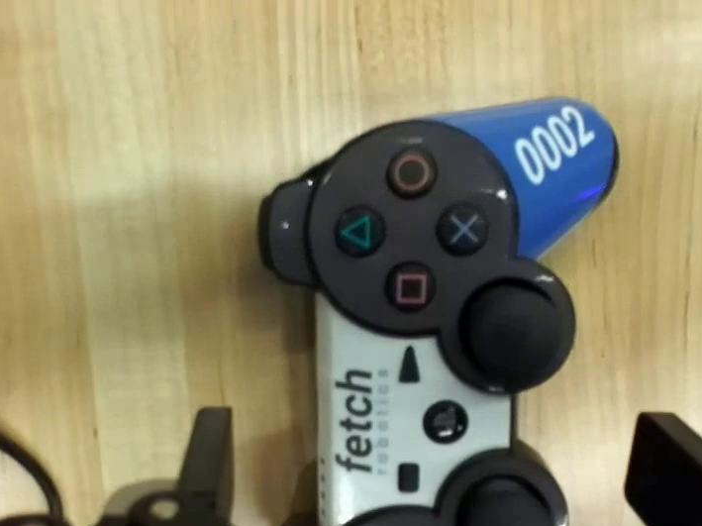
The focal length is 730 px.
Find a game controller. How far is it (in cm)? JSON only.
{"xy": [406, 229], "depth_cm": 15.9}
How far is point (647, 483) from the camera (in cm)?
15.2
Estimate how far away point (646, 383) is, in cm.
22.6
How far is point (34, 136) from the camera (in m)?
0.198
